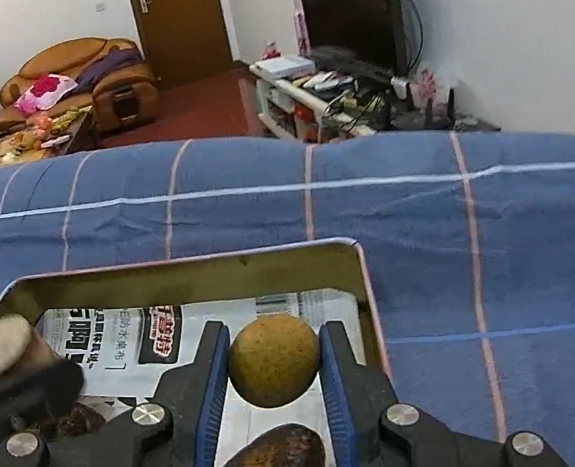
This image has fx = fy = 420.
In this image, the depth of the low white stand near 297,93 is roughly 172.1 centimetres.
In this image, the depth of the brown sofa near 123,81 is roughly 294.6 centimetres.
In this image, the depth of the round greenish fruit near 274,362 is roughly 10.6 centimetres.
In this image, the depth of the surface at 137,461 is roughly 6.3 centimetres.
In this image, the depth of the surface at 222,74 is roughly 423.5 centimetres.
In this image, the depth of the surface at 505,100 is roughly 111.8 centimetres.
